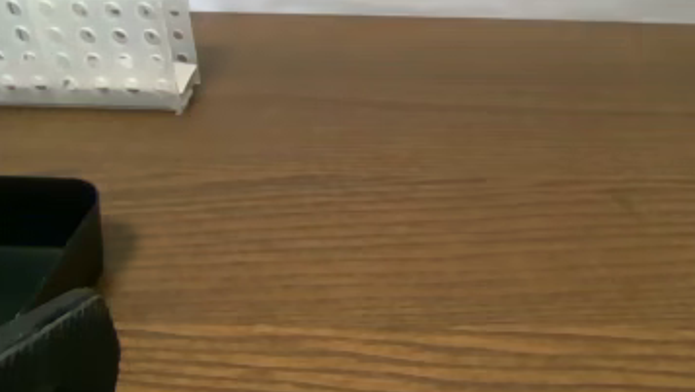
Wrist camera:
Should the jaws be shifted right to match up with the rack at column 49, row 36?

no

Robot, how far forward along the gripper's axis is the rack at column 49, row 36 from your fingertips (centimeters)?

31.1 centimeters

